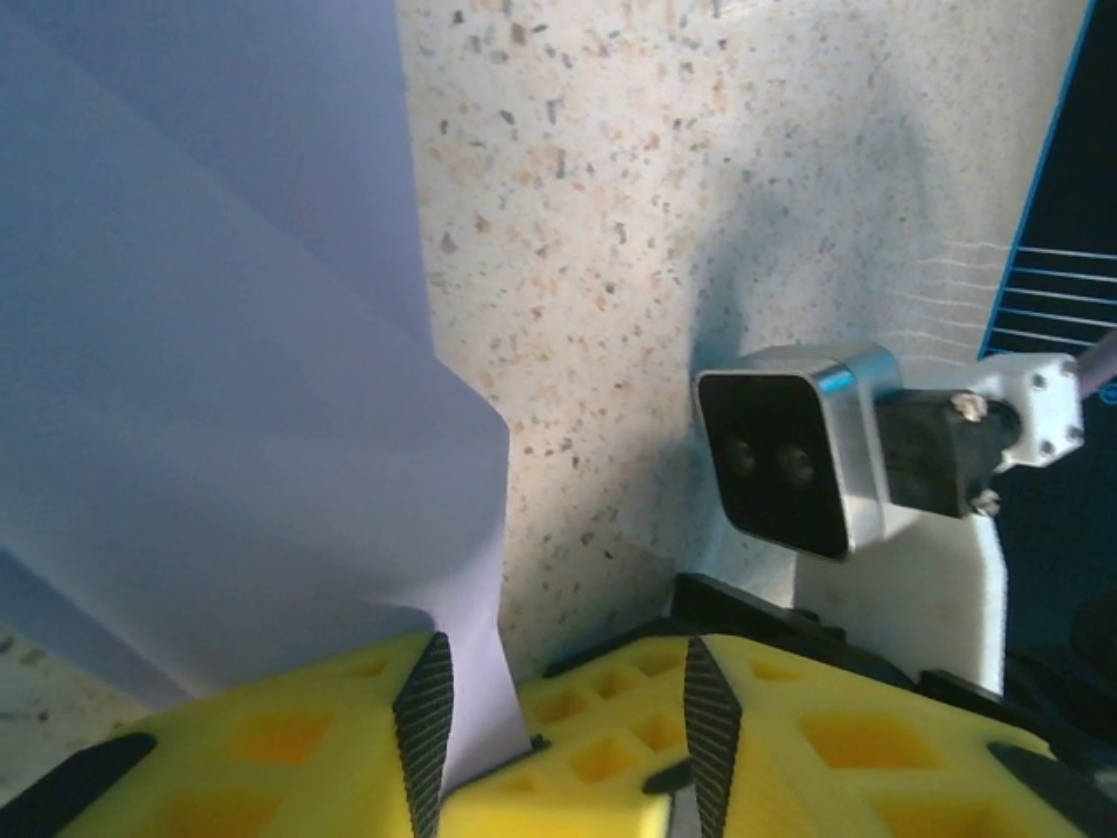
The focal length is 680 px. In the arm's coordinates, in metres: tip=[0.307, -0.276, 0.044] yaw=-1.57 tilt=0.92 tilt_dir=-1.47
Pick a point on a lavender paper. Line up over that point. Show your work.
Lavender paper: at (212, 350)
Going straight down, the gripper lands at: (412, 580)
Offset right in the image ≈ -0.024 m
Offset up in the image ≈ 0.045 m
Image right, in the arm's axes = (cos(yaw), sin(yaw)) = (cos(-1.57), sin(-1.57)) = (0.001, -1.000)
Image up, in the arm's axes = (-sin(yaw), cos(yaw)) = (1.000, 0.001)
Move = offset right · image right + offset up · image up = -0.024 · (0.001, -1.000) + 0.045 · (1.000, 0.001) = (0.045, 0.024) m
Target = tip + move = (0.307, -0.276) + (0.045, 0.024) = (0.352, -0.252) m
Distance to move = √(0.045² + 0.024²) = 0.051 m
Lined up to begin with (within 0.02 m)? 0.051 ≥ 0.02, so no
